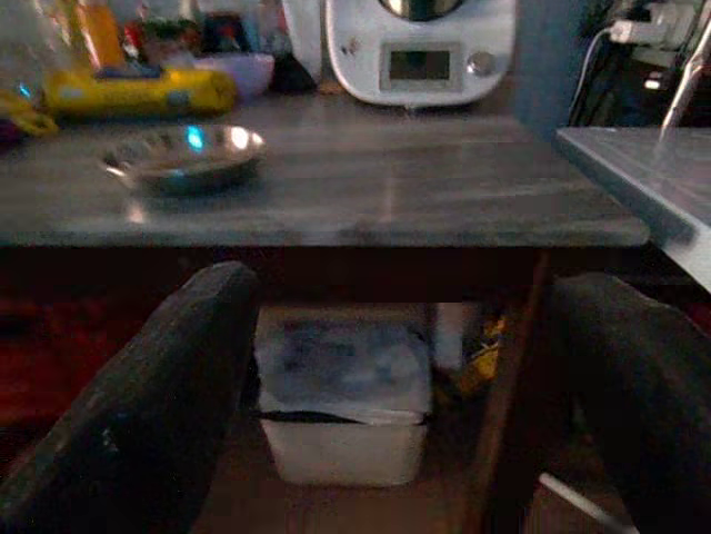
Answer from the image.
<question>Check whether the spot at pixel 388,347 lies at a greater depth than the bowl at 183,152.</question>
<answer>Yes.</answer>
<question>In this image, which is closer: the spot at pixel 499,110 or the spot at pixel 279,402?</question>
<answer>The spot at pixel 499,110.</answer>
<question>I'm wondering how far the spot at pixel 388,347 is from the bowl at 183,152. (Unit: inches)</question>
<answer>22.1 in.</answer>
<question>What's the depth to the spot at pixel 470,496 (inches)?</question>
<answer>24.3 in.</answer>
